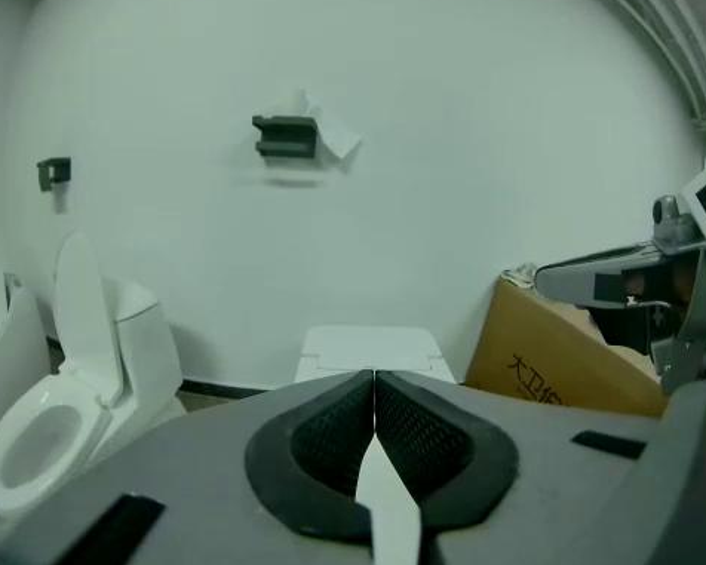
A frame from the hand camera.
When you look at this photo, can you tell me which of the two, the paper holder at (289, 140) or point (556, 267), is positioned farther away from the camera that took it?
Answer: paper holder at (289, 140)
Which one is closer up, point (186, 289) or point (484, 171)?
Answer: point (484, 171)
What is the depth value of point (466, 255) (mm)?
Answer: 749
